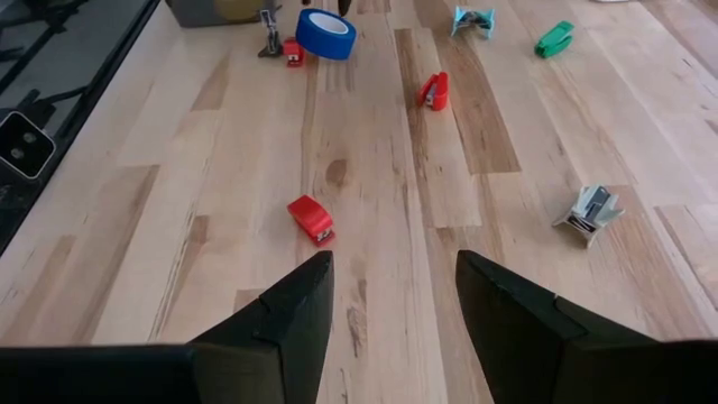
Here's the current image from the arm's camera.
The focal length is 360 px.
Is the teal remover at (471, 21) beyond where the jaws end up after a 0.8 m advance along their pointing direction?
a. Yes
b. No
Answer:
b
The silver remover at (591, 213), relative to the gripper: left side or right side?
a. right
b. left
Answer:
a
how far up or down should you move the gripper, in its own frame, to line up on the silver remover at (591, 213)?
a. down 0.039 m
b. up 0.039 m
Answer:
a
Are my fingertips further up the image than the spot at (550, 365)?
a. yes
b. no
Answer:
a
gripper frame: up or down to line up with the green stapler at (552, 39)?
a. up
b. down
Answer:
a
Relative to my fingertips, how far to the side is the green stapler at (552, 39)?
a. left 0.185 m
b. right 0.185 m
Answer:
b
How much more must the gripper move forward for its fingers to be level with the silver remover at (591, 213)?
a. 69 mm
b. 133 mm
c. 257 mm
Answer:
b
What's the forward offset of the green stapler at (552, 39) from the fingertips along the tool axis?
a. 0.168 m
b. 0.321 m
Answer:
b
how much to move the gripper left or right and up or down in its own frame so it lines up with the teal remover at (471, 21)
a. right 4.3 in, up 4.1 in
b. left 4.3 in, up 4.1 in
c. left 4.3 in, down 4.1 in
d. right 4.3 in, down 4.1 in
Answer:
a
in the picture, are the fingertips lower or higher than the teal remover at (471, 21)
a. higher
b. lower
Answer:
b
